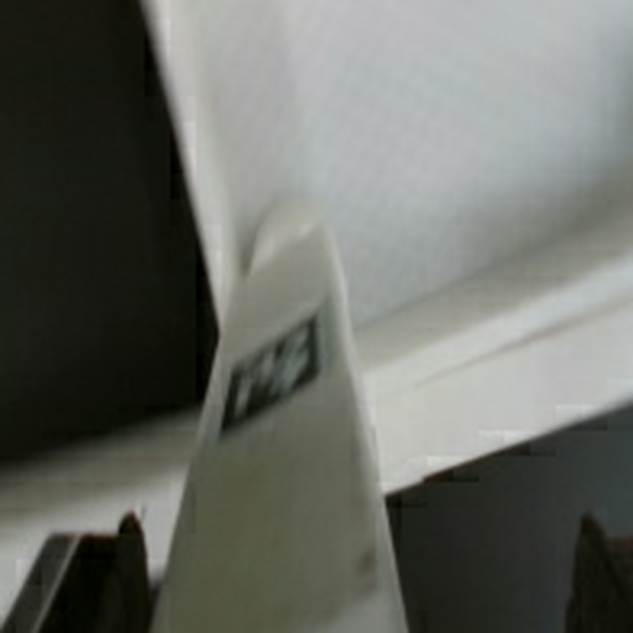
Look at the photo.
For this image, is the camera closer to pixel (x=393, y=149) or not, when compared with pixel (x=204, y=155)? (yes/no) No
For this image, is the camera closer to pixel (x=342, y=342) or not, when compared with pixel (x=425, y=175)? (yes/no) Yes
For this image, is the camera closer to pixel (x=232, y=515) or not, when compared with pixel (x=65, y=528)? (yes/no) Yes
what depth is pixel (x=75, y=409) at 19.8 centimeters
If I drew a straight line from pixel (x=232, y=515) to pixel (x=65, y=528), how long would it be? 12.0 centimeters
